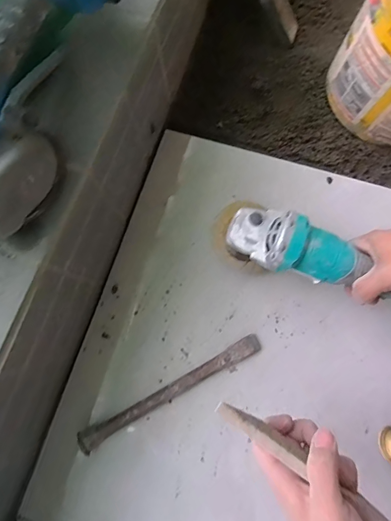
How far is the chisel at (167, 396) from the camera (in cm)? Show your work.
Edges: (79, 446), (258, 337)
True span ≈ 26.6 cm
Apparent span = sqrt((258 - 79)^2 + (446 - 337)^2) = 210 px
Focal length ≈ 370 px
Depth = focal length * true span / apparent span = 370 * 26.6 / 210 = 46.9 cm
